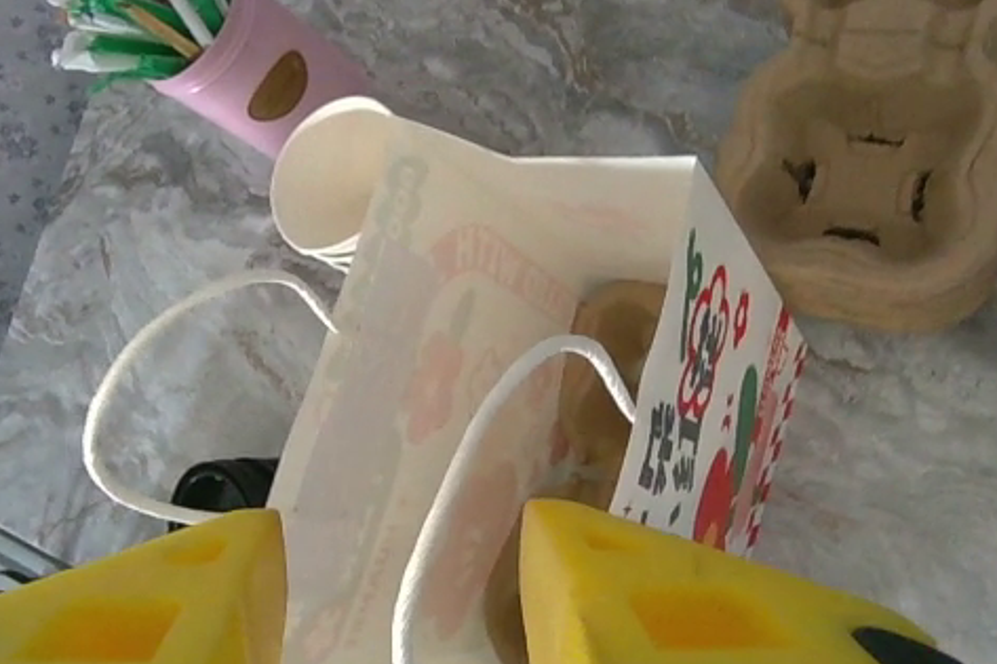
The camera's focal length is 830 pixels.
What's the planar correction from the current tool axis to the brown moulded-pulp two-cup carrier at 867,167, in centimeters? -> right 21.2 / down 5.8
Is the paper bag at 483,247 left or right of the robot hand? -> right
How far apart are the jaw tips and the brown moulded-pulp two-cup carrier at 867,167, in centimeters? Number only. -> 35.1
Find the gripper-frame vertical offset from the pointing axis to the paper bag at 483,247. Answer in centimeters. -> down 7.9
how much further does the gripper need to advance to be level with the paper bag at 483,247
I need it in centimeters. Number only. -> 23.6
